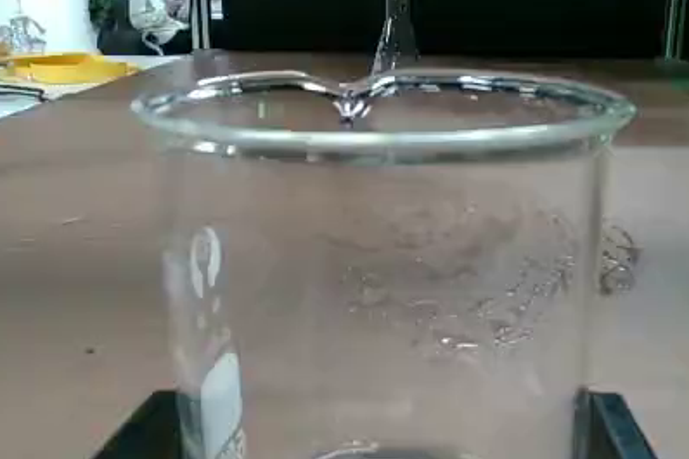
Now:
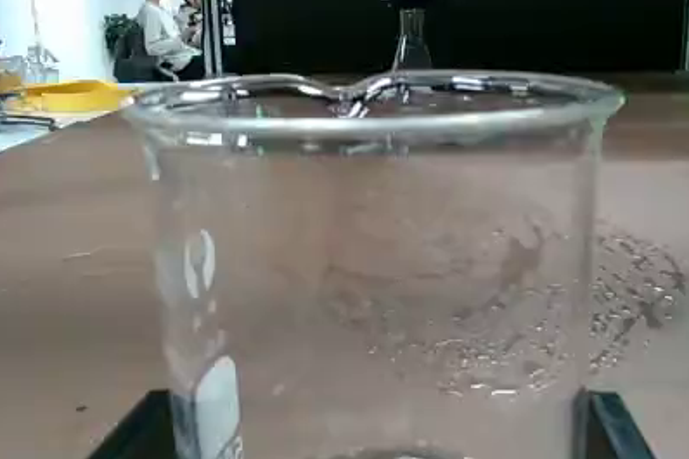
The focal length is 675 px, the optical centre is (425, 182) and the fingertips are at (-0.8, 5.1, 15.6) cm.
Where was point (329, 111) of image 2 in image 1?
[333, 108]
